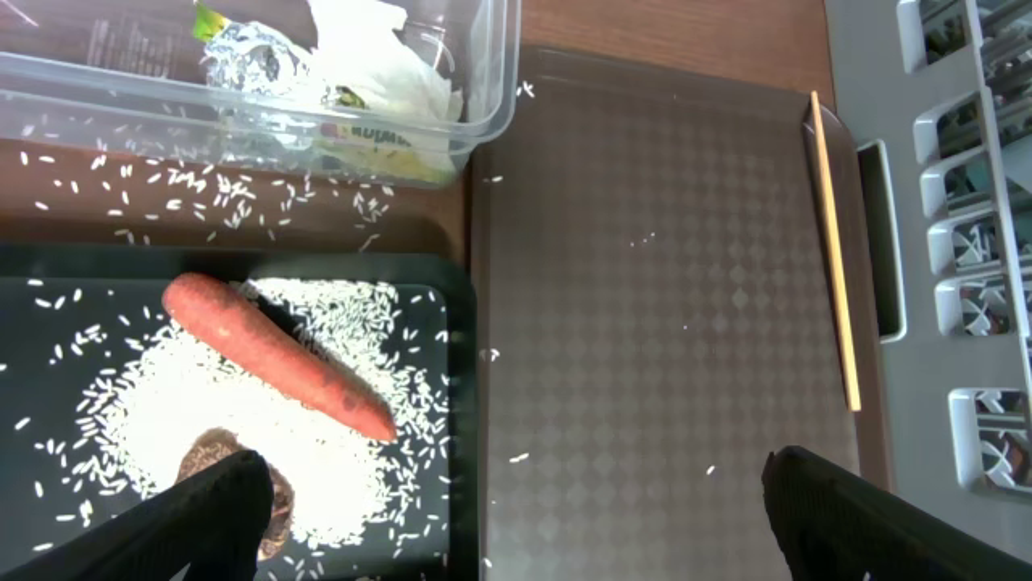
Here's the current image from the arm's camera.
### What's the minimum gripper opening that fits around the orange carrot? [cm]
roughly 2.3 centimetres

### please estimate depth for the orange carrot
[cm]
Roughly 25.2 centimetres from the viewpoint.

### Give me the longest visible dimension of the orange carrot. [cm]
Estimated 13.4 centimetres.

